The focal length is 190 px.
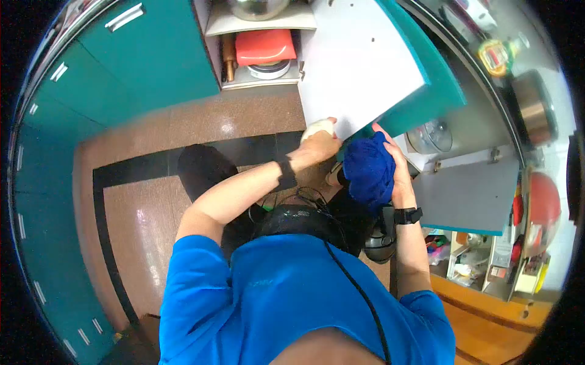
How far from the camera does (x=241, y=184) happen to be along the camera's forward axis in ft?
0.95

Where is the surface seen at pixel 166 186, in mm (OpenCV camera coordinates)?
(-710, 38, 842)

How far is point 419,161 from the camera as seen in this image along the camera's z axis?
1007 millimetres

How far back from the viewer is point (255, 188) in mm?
306

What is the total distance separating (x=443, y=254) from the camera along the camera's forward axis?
37.24 inches

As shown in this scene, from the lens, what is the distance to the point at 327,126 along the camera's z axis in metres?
0.40

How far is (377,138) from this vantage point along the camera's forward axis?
0.36m

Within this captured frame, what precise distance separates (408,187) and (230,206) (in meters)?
0.35

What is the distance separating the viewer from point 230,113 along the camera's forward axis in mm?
943

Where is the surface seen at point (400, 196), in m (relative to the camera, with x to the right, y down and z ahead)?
(0.224, 0.038, 0.362)

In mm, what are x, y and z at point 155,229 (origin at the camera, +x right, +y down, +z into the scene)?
(-816, 288, 829)

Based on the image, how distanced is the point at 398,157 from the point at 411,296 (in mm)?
261

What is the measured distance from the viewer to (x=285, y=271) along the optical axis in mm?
235

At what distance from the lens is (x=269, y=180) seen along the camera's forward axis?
0.32m
